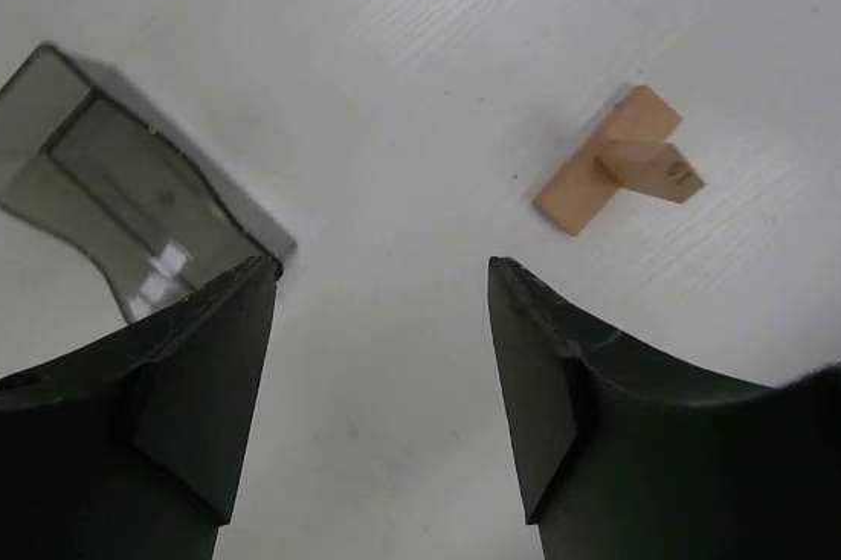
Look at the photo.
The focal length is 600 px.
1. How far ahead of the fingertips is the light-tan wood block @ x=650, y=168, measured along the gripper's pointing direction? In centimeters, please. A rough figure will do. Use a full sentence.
The fingertips would draw even with the light-tan wood block @ x=650, y=168 after a forward move of 10 cm.
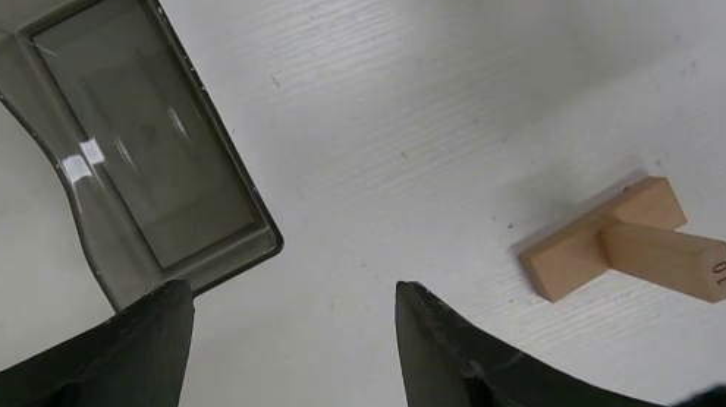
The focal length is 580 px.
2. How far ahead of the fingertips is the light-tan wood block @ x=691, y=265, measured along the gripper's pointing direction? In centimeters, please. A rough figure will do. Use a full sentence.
The fingertips would draw even with the light-tan wood block @ x=691, y=265 after a forward move of 6 cm.
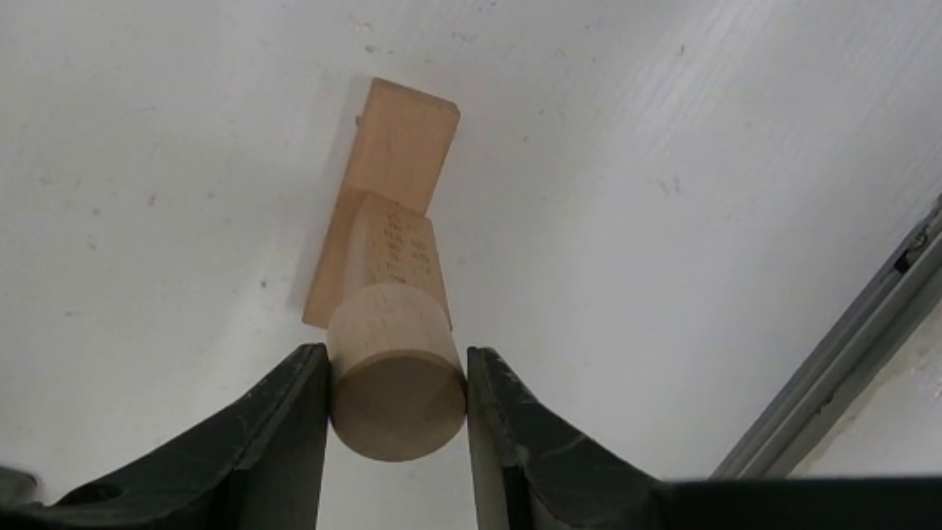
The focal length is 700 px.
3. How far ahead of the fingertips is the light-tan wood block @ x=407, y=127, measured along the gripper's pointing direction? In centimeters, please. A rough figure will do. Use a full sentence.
The fingertips would draw even with the light-tan wood block @ x=407, y=127 after a forward move of 10 cm.
